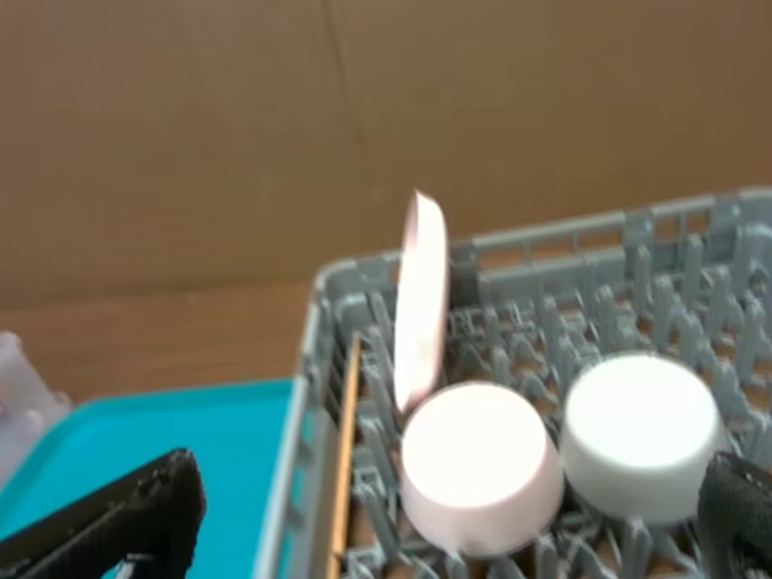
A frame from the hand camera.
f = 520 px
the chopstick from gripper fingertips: 39 cm
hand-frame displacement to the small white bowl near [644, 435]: right by 12 cm / down by 15 cm / forward by 19 cm
